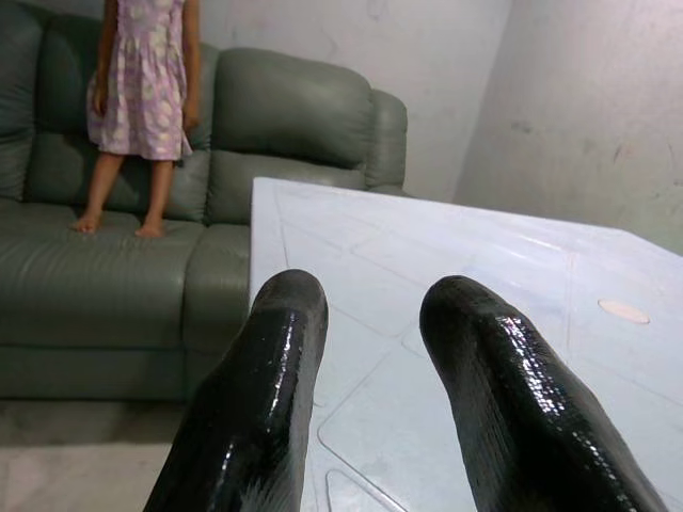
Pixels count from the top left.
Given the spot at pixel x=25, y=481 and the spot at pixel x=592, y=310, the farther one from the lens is the spot at pixel x=25, y=481.
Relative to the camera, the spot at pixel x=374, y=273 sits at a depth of 0.432 m.
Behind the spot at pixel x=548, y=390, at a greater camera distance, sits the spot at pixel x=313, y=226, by 0.477 m.
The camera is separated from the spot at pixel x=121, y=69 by 1.124 m.
